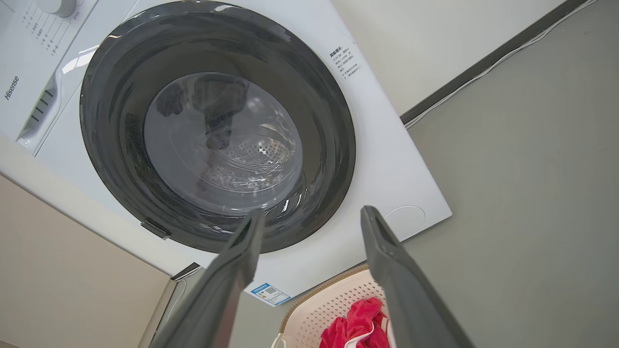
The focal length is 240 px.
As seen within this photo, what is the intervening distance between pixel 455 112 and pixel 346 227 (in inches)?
23.86

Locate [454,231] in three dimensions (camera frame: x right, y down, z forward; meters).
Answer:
(0.343, 0.133, 0.552)

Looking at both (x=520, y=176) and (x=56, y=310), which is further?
(x=56, y=310)

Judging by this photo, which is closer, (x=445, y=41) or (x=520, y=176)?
(x=520, y=176)

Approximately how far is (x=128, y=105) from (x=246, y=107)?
194 mm

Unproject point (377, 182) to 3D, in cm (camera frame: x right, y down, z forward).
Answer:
(14.3, 1.6, 49.3)

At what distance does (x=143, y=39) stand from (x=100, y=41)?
0.282ft

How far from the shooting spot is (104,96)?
366 millimetres

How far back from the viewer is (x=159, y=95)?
0.393 meters

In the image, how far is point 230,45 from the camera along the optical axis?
0.344m

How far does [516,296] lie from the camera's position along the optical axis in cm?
39.8

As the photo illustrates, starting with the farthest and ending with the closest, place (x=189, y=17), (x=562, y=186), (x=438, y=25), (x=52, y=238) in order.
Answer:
(x=52, y=238) → (x=438, y=25) → (x=562, y=186) → (x=189, y=17)

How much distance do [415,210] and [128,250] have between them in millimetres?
1537

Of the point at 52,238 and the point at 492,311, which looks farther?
the point at 52,238

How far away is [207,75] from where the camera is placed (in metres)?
0.390

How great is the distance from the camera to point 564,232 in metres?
0.410

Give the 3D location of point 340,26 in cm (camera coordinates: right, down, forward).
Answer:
(4.7, -22.6, 35.5)

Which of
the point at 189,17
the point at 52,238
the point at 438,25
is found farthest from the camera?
the point at 52,238

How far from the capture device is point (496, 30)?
76.1cm

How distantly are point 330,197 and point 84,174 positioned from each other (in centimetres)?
48.7

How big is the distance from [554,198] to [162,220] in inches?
32.05

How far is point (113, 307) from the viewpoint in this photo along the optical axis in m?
1.169

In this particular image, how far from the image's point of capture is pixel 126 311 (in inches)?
47.39
